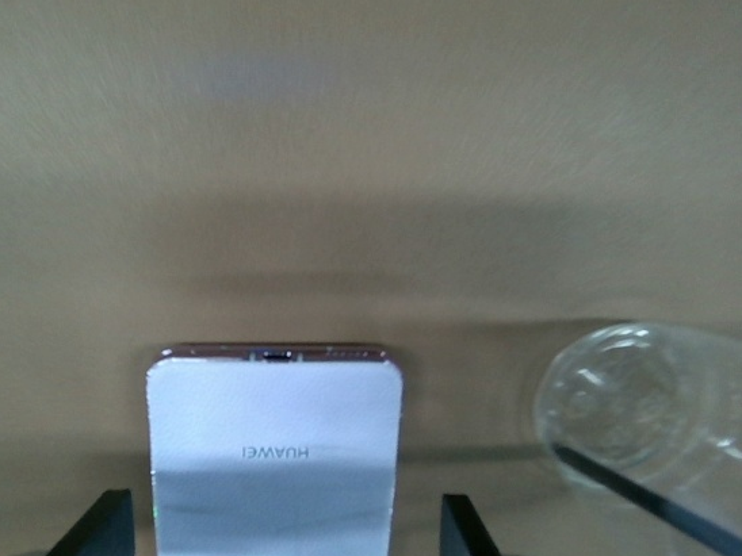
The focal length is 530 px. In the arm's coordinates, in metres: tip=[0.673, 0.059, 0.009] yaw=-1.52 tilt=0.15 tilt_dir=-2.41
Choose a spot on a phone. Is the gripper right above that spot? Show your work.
Phone: at (272, 476)
Spot straight below the gripper: (292, 503)
Offset right in the image: about -0.006 m
Offset up in the image: about 0.010 m
Image right, in the arm's axes = (cos(yaw), sin(yaw)) = (cos(-1.52), sin(-1.52)) = (0.051, -0.999)
Image up, in the arm's axes = (-sin(yaw), cos(yaw)) = (0.999, 0.051)
Move = offset right * image right + offset up * image up = -0.006 * (0.051, -0.999) + 0.010 * (0.999, 0.051) = (0.010, 0.007) m
Target = tip + move = (0.673, 0.059) + (0.010, 0.007) = (0.683, 0.066) m
Length of the move = sqrt(0.010^2 + 0.007^2) = 0.012 m
Lined up (within 0.02 m)? 0.012 < 0.02, so yes
